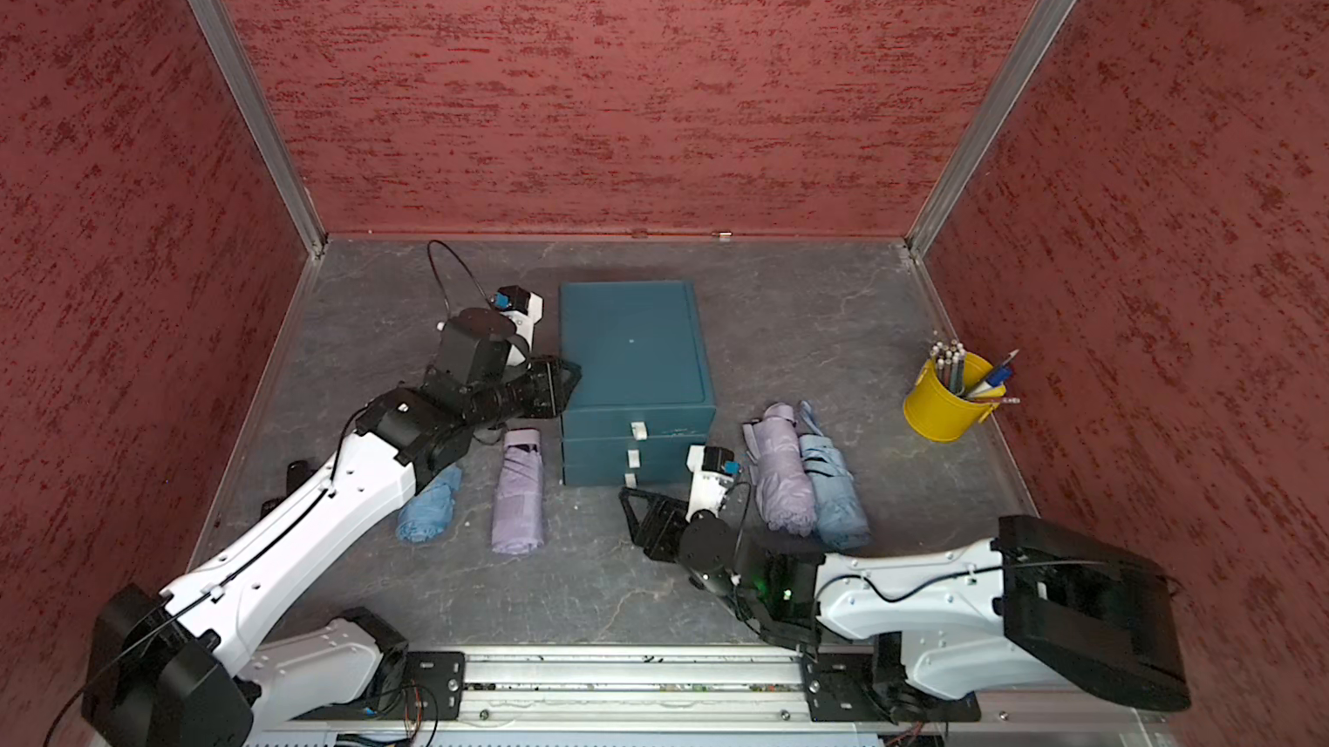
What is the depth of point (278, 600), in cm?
44.3
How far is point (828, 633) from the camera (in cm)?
59.5
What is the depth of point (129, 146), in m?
0.768
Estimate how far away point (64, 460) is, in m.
0.672
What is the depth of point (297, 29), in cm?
94.5
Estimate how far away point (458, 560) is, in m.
0.851
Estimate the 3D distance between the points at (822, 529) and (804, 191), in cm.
62.0
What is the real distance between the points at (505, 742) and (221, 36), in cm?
101.6
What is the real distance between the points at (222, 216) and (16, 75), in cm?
36.2
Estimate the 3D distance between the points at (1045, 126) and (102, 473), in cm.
133.3
